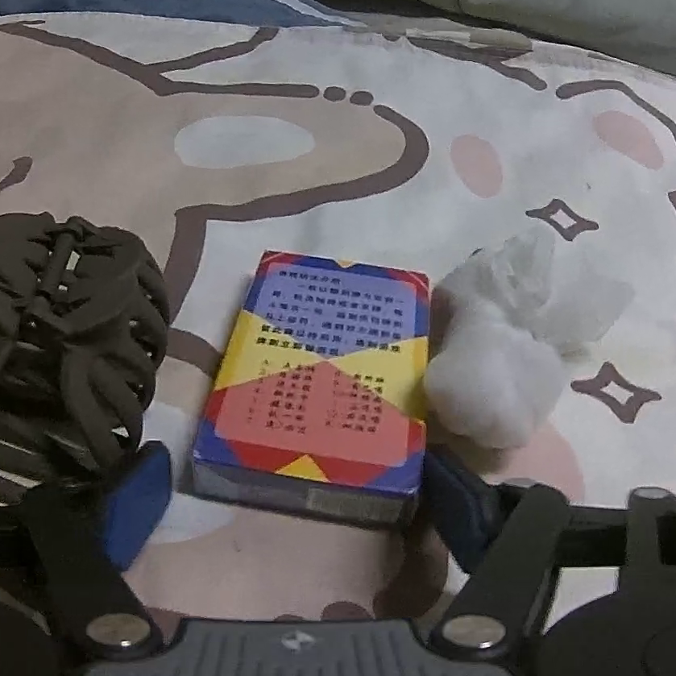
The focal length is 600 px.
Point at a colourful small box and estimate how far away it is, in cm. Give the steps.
Position in the image: (313, 416)
Opposite edges: (220, 369), (423, 403)
Size in the image = sqrt((423 - 220)^2 + (403 - 369)^2) = 206 px
Physical size ≈ 5.4 cm
Distance = focal length * physical size / size in the image = 600 * 5.4 / 206 = 15.7 cm
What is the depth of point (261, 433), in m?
0.145
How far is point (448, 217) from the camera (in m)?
0.253
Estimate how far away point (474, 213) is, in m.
0.257
